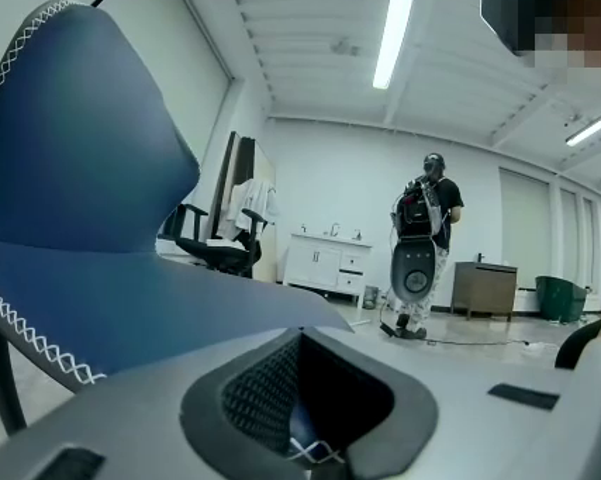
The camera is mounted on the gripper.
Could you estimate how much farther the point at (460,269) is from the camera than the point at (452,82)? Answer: Around 0.68 meters deeper.
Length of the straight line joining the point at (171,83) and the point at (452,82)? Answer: Close to 3.30 meters.
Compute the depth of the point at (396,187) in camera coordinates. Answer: Approximately 3.06 meters.
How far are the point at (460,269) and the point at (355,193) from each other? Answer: 1.96 meters or so.
